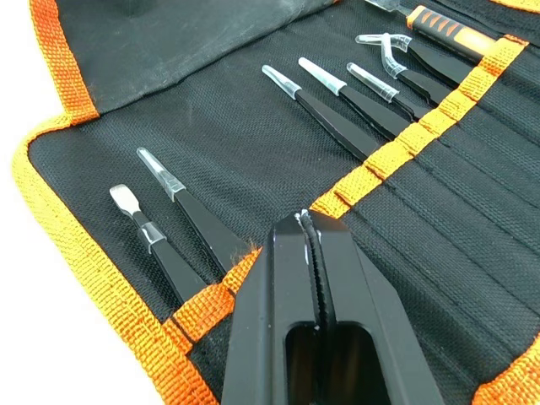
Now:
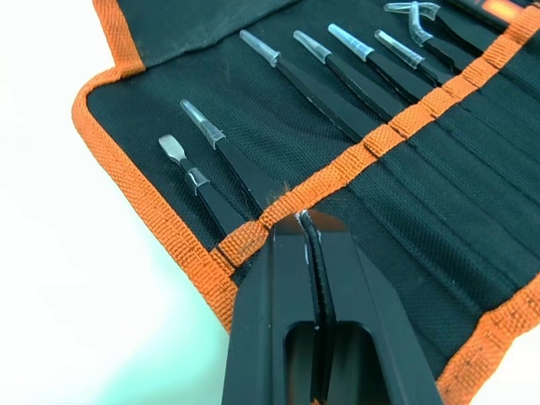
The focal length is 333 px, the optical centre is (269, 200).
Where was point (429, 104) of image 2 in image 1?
[406, 140]
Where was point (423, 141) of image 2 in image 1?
[401, 181]
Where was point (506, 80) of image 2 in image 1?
[485, 113]
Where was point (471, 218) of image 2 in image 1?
[459, 268]
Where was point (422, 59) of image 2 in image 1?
[396, 92]
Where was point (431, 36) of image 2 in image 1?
[405, 68]
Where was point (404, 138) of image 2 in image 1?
[381, 180]
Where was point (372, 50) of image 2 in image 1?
[344, 84]
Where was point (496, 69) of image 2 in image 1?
[473, 102]
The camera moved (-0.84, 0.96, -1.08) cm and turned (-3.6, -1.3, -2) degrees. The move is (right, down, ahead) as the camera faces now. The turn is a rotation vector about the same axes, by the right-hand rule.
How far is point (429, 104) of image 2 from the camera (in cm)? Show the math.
Same point in image 1: (406, 140)
Lens distortion: small
With the camera's turn undone = (406, 140) rotated by (3.6, 1.3, 2) degrees = (419, 123)
Disparity in y = 123 − 104 = 19 px
Pixels from centre = 123 − 200 = -77 px
Depth = (focal length × move down − pixels from centre × move ahead) ÷ disparity = (333 × 0.96 − (-77) × (-1.08)) ÷ 19 = (319.68 − 83.16) ÷ 19 = 236.52 ÷ 19 = 12.4 cm
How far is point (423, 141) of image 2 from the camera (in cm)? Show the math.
Same point in image 1: (401, 181)
Lens distortion: small
With the camera's turn undone = (401, 181) rotated by (3.6, 1.3, 2) degrees = (411, 164)
Disparity in y = 164 − 141 = 23 px
Pixels from centre = 164 − 200 = -36 px
Depth = (focal length × move down − pixels from centre × move ahead) ÷ disparity = (333 × 0.96 − (-36) × (-1.08)) ÷ 23 = (319.68 − 38.88) ÷ 23 = 280.8 ÷ 23 = 12.2 cm
